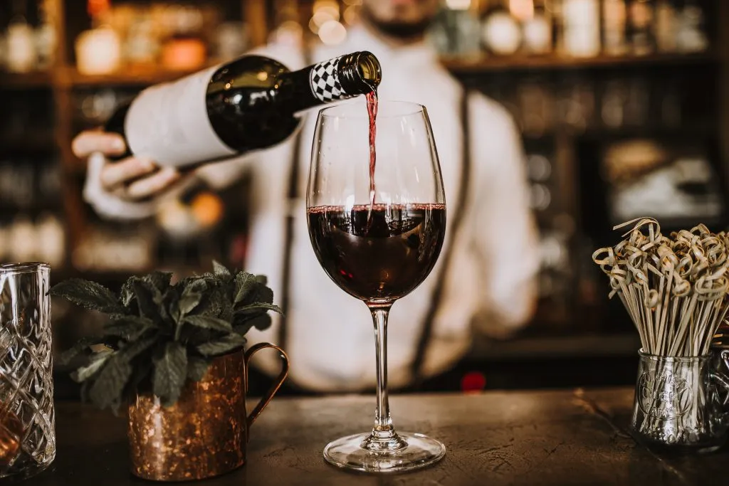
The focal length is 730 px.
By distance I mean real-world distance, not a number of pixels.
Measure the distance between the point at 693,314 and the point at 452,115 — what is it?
1599mm

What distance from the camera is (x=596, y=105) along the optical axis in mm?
2938

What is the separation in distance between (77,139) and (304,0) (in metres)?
1.93

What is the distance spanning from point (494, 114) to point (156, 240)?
1.53m

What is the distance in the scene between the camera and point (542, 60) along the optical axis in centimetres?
280

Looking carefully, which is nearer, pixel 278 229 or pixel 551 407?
pixel 551 407

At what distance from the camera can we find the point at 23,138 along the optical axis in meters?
2.96

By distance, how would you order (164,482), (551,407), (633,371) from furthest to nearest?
(633,371)
(551,407)
(164,482)

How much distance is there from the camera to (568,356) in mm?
2549

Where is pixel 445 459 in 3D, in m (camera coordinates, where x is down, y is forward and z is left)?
(0.21, 0.71, -0.08)

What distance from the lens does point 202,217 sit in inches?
118

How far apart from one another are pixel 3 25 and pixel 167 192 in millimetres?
2108

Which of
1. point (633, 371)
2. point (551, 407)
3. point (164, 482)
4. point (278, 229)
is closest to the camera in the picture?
point (164, 482)

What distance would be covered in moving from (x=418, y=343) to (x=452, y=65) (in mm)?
1202

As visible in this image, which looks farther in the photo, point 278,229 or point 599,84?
point 599,84

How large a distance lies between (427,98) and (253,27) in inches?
36.2

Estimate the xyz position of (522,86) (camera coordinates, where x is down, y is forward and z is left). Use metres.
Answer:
(-0.63, 2.97, -0.64)

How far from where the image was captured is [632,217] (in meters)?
2.82

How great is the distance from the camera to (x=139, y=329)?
627 millimetres

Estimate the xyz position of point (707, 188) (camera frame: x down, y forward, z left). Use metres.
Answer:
(-0.21, 2.80, -1.31)

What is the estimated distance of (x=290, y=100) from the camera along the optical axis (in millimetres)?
985

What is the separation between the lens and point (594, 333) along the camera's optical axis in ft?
8.87
